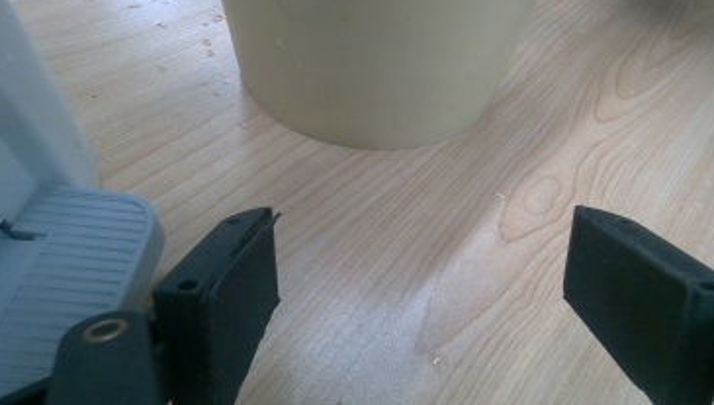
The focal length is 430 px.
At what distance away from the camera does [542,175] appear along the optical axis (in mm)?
191

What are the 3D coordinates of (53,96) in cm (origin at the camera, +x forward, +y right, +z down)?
(12.7, -8.8, -3.1)

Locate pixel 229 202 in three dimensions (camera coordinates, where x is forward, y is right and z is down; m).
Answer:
(0.169, -0.050, 0.000)

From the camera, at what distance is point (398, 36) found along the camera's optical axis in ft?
0.485

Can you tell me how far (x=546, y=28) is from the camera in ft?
0.884

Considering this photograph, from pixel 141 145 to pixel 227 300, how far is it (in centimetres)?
13.6

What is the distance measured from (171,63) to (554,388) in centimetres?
22.0

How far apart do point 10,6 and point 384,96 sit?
0.376ft

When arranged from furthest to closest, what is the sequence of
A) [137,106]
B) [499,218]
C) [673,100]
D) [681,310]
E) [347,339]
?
1. [673,100]
2. [137,106]
3. [499,218]
4. [347,339]
5. [681,310]

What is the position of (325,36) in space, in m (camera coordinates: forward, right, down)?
(0.150, -0.011, -0.058)

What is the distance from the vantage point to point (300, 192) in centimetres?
17.5

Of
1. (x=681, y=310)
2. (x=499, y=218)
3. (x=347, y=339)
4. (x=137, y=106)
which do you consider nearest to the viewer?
(x=681, y=310)

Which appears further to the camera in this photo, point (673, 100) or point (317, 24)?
point (673, 100)

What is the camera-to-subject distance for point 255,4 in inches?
6.11

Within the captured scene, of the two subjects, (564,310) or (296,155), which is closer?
(564,310)

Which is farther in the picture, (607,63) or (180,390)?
(607,63)

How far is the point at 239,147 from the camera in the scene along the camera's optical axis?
0.187 m

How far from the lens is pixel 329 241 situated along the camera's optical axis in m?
0.162

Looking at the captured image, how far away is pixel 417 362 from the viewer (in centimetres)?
13.6

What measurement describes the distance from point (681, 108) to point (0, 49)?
0.969ft

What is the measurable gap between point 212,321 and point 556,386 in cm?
11.8

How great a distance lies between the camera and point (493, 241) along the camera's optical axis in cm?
16.7

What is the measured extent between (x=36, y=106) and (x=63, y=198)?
0.027 m
